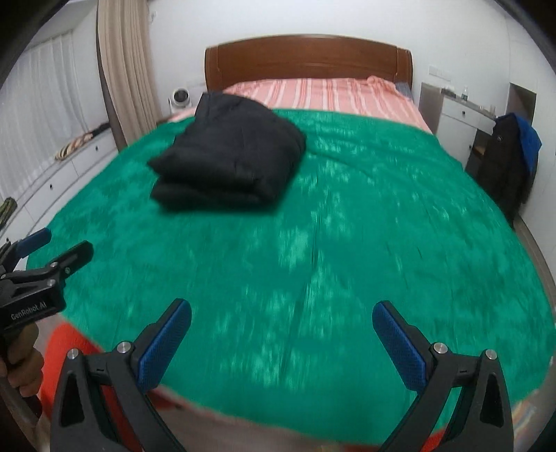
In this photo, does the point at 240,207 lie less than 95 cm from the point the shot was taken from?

yes

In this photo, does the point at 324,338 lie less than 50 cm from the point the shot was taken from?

yes

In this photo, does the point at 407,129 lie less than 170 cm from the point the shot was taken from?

yes

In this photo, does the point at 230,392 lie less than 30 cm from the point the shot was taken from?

yes

